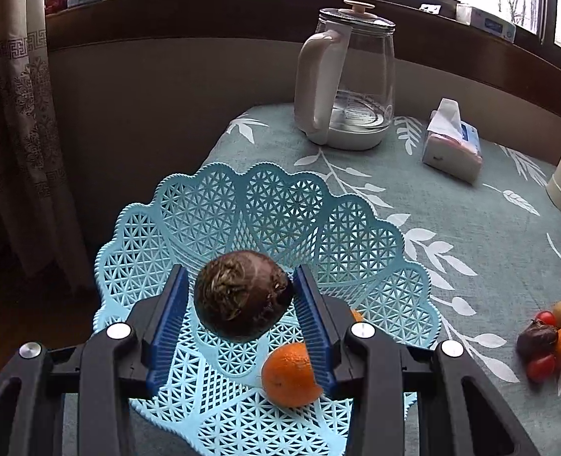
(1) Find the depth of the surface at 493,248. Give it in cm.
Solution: 29.6 cm
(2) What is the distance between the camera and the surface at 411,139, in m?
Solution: 0.468 m
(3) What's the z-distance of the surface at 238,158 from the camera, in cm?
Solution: 35.5 cm
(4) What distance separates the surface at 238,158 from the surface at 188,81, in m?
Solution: 0.376 m
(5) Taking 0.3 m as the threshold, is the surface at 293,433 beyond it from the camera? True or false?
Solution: false
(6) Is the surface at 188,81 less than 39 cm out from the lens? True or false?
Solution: false
